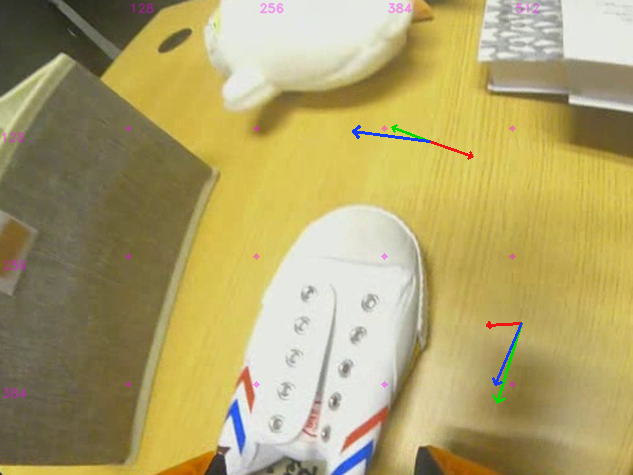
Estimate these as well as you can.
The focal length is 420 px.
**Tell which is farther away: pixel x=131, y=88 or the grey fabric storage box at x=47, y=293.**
pixel x=131, y=88

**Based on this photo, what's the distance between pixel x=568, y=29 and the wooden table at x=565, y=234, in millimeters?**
137

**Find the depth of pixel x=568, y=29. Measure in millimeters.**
174

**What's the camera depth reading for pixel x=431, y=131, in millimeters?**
285

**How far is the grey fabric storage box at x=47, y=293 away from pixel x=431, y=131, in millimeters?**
273

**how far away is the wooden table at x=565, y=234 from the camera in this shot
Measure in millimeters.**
214

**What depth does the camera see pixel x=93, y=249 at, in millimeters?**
234

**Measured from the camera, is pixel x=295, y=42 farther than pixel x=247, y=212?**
no

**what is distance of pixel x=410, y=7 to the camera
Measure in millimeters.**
250

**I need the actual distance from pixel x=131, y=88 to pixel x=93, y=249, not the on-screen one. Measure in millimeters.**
405

